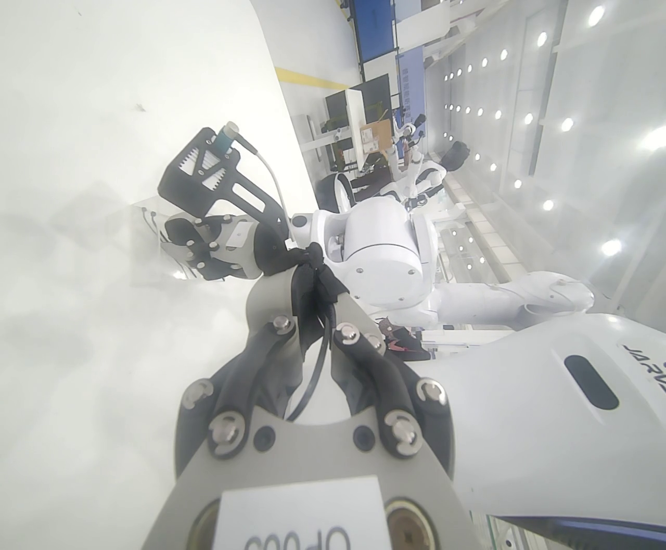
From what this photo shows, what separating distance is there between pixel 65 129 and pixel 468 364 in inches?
23.02

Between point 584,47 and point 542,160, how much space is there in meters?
1.553

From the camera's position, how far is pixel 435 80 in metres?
5.687

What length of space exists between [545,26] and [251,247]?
670.6 cm

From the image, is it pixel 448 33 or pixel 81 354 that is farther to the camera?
pixel 448 33

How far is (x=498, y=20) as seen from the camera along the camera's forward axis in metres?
4.771

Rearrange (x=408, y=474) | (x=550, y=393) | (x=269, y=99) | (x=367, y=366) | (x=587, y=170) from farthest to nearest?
1. (x=587, y=170)
2. (x=269, y=99)
3. (x=550, y=393)
4. (x=367, y=366)
5. (x=408, y=474)

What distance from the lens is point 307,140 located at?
2.515 meters

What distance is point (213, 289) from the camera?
0.352 metres

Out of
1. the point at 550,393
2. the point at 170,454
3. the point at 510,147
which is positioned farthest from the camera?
the point at 510,147

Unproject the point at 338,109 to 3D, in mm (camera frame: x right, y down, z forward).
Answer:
(240, -2099, 2983)

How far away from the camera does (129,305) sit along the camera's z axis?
24.8cm

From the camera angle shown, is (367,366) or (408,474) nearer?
(408,474)

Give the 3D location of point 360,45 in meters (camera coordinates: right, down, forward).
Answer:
(0.777, -4.425, 4.507)

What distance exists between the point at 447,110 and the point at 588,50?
8.958 ft

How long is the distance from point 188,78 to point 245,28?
0.275m

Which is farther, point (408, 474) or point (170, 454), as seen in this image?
point (170, 454)

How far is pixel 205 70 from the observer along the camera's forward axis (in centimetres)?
38.4

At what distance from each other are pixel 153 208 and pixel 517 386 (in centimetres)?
53.6

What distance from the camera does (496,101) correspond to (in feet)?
16.984

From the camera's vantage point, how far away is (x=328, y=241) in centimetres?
25.3

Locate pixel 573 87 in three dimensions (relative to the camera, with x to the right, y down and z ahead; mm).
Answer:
(3916, -2872, 3585)

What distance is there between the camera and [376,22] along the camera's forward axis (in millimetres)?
4287
